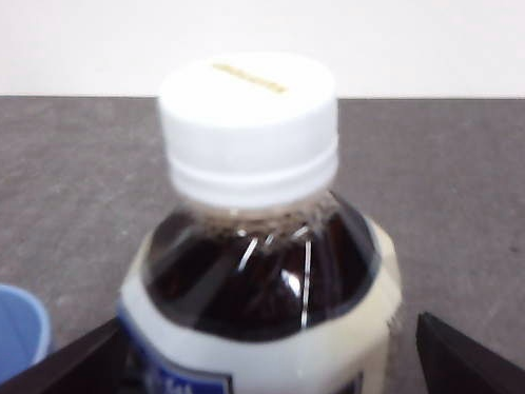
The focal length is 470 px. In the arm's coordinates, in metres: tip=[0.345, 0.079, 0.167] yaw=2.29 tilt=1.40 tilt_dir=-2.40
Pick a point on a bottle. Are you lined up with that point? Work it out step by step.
Bottle: pixel (254, 271)
Spot straight below the gripper: (275, 330)
Offset right in the picture ≈ 0.000 m
Offset up in the picture ≈ -0.024 m (measured in the arm's xy plane; from this camera angle, the point appears above the landing spot)
Picture right, in the arm's axes = (cos(yaw), sin(yaw)) = (cos(2.29), sin(2.29)) = (-0.659, 0.752)
Picture up, in the arm's axes = (-sin(yaw), cos(yaw)) = (-0.752, -0.659)
Move = offset right × picture right + offset up × picture up = 0.000 × (-0.659, 0.752) + (-0.024) × (-0.752, -0.659) = (0.018, 0.016) m
Target = tip + move = (0.345, 0.079) + (0.018, 0.016) = (0.363, 0.095) m
Distance to move = √(0.018² + 0.016²) = 0.024 m
Lined up (within 0.02 m)? 0.024 ≥ 0.02, so no
